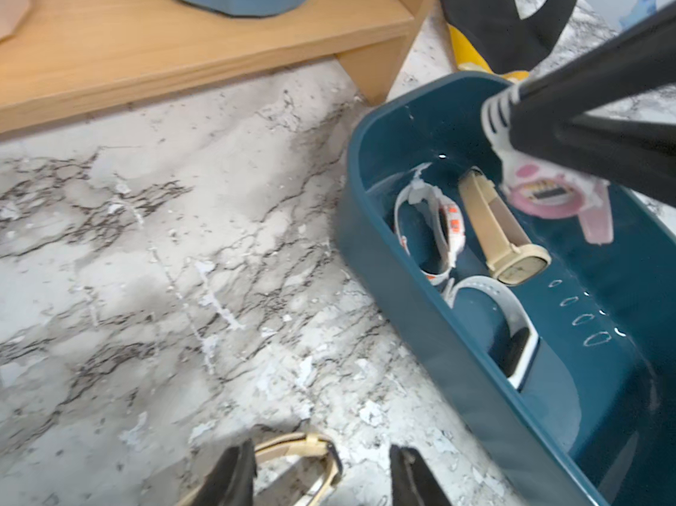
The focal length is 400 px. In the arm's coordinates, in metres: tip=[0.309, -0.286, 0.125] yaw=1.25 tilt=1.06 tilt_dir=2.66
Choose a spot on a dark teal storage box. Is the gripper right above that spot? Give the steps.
Dark teal storage box: at (638, 438)
Where the gripper would land: (255, 486)
Gap right in the picture ≈ 0.230 m
Gap up in the picture ≈ 0.024 m
Picture right, in the arm's axes = (cos(yaw), sin(yaw)) = (cos(1.25), sin(1.25)) = (0.315, 0.949)
Picture up, in the arm's axes = (-sin(yaw), cos(yaw)) = (-0.949, 0.315)
Move = gap right * picture right + gap up * picture up = 0.230 * (0.315, 0.949) + 0.024 * (-0.949, 0.315) = (0.050, 0.226) m
Target = tip + move = (0.309, -0.286) + (0.050, 0.226) = (0.359, -0.060) m
Length of the move = sqrt(0.050^2 + 0.226^2) = 0.231 m
Lined up (within 0.02 m)? 0.231 >= 0.02, so no
